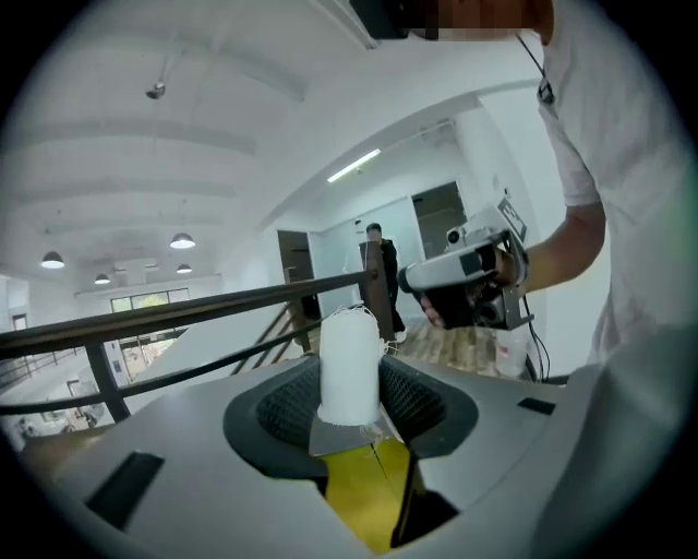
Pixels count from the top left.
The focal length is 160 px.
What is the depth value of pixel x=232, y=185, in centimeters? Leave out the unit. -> 357.2
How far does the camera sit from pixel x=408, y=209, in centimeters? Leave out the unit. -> 354.8
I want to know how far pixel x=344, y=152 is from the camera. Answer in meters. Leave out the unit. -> 1.742
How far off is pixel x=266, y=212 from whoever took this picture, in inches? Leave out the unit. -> 113.5
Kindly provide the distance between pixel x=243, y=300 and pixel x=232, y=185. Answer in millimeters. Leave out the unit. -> 4898
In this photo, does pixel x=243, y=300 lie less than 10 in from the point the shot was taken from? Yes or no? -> no
